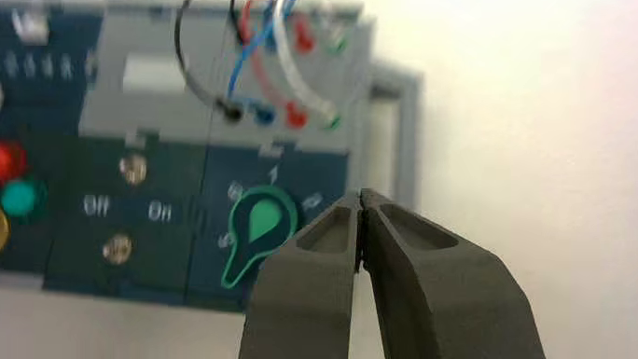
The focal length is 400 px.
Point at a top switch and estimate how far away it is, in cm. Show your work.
Pixel: (133, 168)
Opposite edges: (132, 153), (132, 185)
Apparent size = 185 - 153 = 32 px
True size ~ 2.2 cm
Depth = focal length * true size / apparent size = 400 * 2.2 / 32 = 27.5 cm
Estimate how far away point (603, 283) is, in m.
0.286
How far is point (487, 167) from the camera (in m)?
0.293
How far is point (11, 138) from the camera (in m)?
0.287
